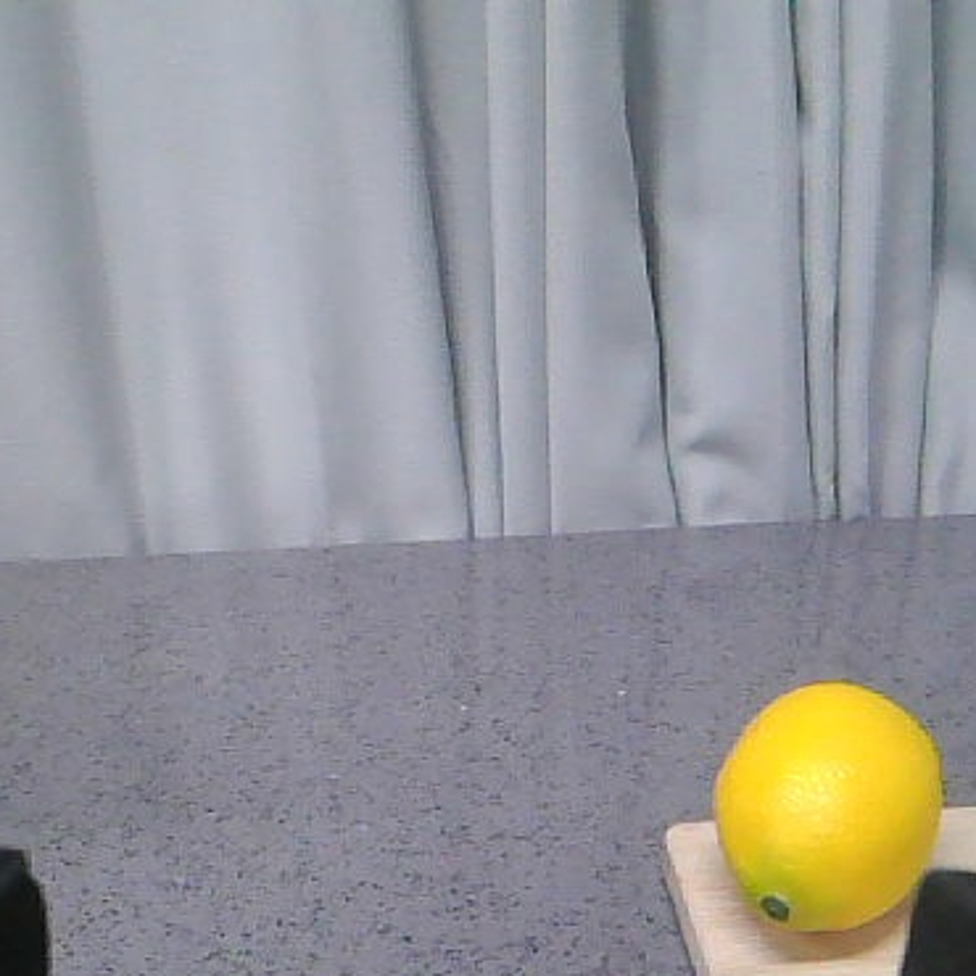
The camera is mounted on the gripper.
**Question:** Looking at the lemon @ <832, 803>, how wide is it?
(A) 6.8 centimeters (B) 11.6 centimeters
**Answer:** A

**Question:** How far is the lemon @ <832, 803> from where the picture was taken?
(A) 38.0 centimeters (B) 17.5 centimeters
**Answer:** A

